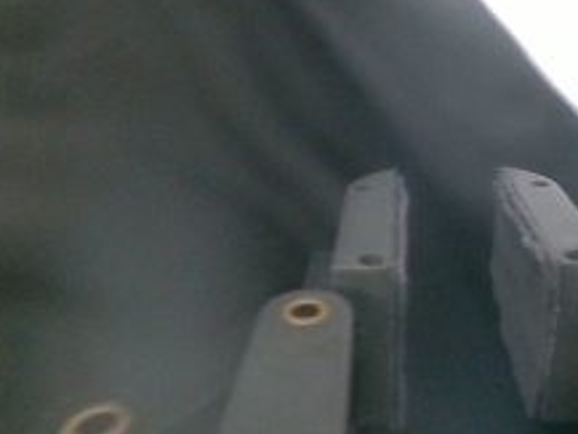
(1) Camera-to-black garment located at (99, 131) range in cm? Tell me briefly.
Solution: Close to 19 centimeters.
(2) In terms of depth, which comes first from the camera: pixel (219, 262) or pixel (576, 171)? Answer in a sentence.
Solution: I'd say pixel (576, 171).
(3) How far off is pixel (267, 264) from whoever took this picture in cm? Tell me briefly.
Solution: Approximately 15 centimeters.
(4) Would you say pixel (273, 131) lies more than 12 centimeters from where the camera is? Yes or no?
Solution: yes
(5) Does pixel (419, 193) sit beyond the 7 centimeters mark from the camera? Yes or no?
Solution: yes
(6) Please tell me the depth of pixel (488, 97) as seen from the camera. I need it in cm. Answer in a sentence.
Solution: That's 15 centimeters.
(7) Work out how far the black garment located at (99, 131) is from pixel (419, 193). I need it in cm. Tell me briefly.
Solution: roughly 10 centimeters
